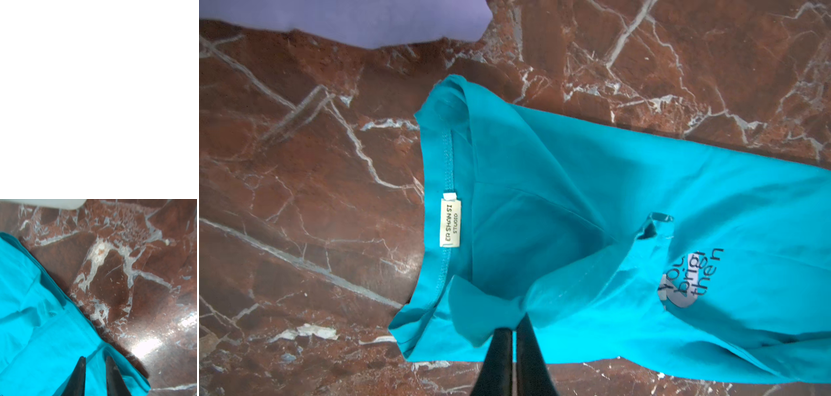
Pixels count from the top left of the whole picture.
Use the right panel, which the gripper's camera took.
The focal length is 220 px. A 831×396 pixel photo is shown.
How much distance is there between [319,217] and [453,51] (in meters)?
0.155

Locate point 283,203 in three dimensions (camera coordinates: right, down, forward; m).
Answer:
(-0.174, 0.004, 0.166)

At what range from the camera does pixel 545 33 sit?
15.8cm

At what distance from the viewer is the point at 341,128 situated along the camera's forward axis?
158 millimetres

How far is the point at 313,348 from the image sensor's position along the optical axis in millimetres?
200

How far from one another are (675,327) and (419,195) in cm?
27.2

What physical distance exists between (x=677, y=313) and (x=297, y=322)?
1.195 feet

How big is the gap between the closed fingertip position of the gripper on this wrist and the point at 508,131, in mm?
113

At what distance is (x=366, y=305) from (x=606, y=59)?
0.905 feet

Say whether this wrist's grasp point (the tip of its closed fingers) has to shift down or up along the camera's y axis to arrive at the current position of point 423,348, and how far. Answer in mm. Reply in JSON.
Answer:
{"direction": "down", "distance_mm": 76}

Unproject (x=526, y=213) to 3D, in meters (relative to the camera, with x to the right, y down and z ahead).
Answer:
(0.011, 0.012, 0.181)

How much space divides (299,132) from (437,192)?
101mm

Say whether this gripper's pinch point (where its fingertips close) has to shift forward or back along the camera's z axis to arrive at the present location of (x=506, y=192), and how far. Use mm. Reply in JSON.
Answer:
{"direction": "forward", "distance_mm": 80}

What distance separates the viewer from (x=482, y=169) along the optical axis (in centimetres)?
16.6

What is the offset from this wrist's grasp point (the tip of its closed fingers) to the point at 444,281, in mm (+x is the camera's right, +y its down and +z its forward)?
(-59, 16, 96)

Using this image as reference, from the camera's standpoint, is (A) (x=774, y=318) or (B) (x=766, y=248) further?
(A) (x=774, y=318)

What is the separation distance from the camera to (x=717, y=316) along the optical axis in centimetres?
24.3

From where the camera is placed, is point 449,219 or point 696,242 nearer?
point 449,219

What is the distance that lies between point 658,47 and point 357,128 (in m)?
0.232

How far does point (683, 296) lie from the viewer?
231 millimetres

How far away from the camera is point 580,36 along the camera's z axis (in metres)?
0.162

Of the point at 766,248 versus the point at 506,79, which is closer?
the point at 506,79

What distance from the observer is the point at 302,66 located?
0.481 feet

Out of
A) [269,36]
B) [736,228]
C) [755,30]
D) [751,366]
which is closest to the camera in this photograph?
[269,36]

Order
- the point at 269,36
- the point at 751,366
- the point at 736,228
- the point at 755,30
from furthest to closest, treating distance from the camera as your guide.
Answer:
1. the point at 751,366
2. the point at 736,228
3. the point at 755,30
4. the point at 269,36

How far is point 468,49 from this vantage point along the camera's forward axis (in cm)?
15.5

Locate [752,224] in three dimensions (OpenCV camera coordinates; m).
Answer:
(0.233, 0.024, 0.215)
